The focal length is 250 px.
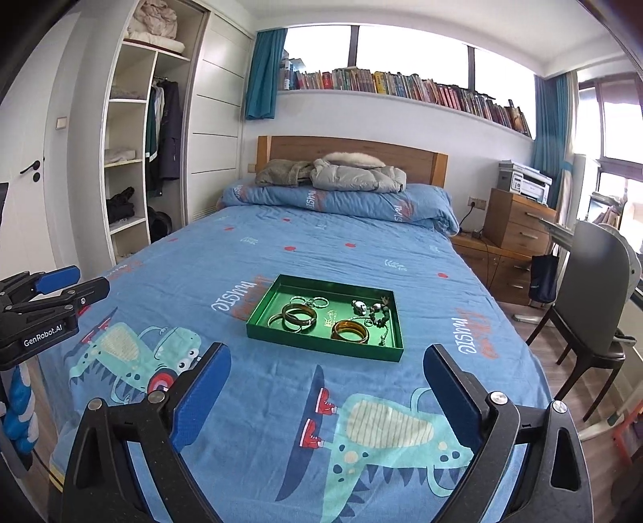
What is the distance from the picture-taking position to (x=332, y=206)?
1476mm

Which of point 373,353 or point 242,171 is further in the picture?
point 242,171

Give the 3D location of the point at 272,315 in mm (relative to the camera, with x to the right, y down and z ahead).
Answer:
(-121, 89, 532)

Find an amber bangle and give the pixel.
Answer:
(351, 331)

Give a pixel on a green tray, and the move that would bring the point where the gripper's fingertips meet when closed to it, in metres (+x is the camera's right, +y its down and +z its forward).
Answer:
(265, 306), offset (-0.142, 0.036, 0.421)

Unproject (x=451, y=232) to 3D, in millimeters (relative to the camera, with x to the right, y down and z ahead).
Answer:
(805, -272, 1460)

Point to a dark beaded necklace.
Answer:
(376, 312)

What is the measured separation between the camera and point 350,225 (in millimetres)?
1283

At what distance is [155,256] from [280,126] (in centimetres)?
162.0

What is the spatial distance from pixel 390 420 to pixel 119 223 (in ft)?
5.30

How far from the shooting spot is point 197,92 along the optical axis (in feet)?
3.95

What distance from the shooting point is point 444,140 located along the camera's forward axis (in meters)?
1.62

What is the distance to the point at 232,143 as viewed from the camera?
185.5 centimetres

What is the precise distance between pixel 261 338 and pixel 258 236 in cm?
64.0

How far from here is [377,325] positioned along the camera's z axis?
0.54 metres

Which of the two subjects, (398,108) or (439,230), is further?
(398,108)

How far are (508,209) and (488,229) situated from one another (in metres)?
0.34

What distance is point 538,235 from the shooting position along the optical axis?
1.38m

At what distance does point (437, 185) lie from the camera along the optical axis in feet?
5.68

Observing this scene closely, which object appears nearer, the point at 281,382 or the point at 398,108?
the point at 281,382
